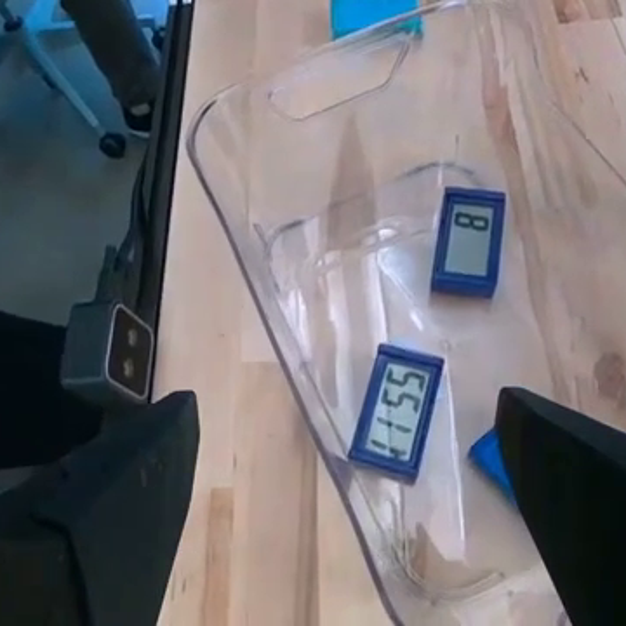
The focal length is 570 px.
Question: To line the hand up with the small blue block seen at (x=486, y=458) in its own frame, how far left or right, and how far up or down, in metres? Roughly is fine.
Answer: 0.07 metres to the right, then 0.10 metres down

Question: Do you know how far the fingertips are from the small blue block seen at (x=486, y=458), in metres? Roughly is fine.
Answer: 0.18 metres

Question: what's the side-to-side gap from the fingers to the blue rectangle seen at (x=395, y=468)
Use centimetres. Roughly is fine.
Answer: 3 centimetres to the right

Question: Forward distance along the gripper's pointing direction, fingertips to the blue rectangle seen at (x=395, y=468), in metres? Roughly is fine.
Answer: 0.13 metres

